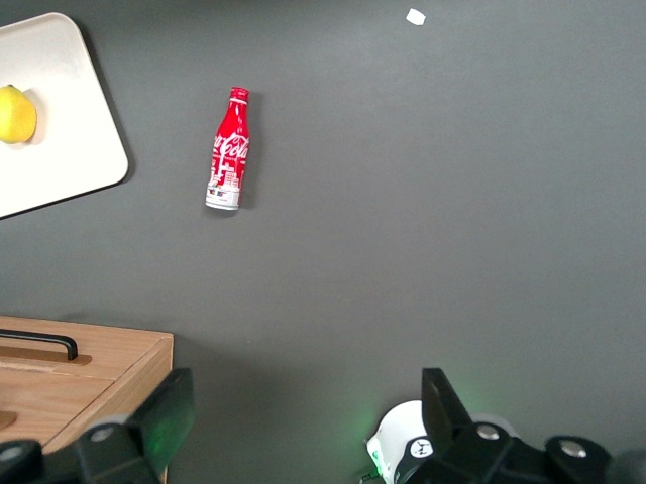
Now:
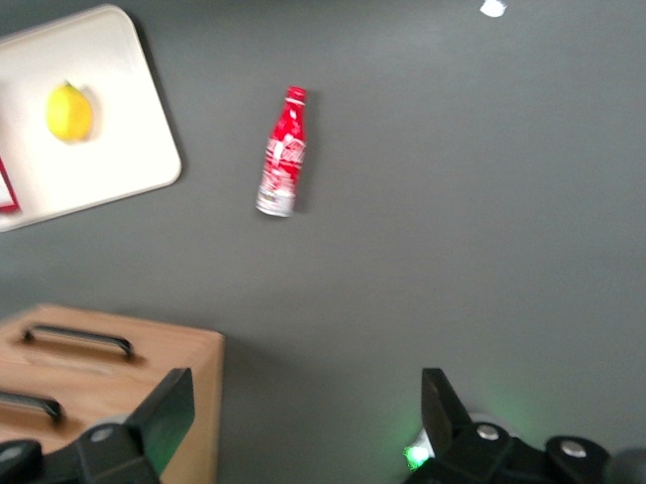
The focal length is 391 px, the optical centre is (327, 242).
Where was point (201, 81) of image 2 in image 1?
[148, 84]
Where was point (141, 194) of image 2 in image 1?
[88, 194]
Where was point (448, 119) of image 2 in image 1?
[383, 116]
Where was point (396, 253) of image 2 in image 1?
[341, 244]
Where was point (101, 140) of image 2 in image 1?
[46, 142]
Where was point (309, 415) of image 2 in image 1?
[264, 415]
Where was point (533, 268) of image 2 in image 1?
[470, 253]
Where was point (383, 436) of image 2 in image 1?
[339, 430]
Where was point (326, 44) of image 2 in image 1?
[267, 49]
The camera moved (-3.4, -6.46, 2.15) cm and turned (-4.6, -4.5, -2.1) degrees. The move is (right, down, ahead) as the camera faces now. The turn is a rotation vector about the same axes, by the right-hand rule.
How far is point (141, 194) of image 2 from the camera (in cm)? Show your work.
Same point in image 1: (88, 194)
Lens distortion: small
Without the rotation = (88, 194) rotated by (4.6, 4.5, 2.1) degrees = (128, 157)
Parallax in y = 157 − 194 = -37 px
Pixels from centre = 157 − 242 = -85 px
Depth = (focal length × move down − pixels from centre × move ahead) ÷ parallax = (391 × (-6.46) − (-85) × 2.15) ÷ (-37) = (-2525.86 − (-182.75)) ÷ (-37) = -2343.11 ÷ (-37) = 63.3 cm
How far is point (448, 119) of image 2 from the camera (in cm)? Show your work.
Same point in image 1: (383, 116)
Lens distortion: small
Without the rotation = (383, 116) rotated by (4.6, 4.5, 2.1) degrees = (422, 81)
Parallax in y = 81 − 119 = -38 px
Pixels from centre = 81 − 242 = -161 px
Depth = (focal length × move down − pixels from centre × move ahead) ÷ parallax = (391 × (-6.46) − (-161) × 2.15) ÷ (-38) = (-2525.86 − (-346.15)) ÷ (-38) = -2179.71 ÷ (-38) = 57.4 cm
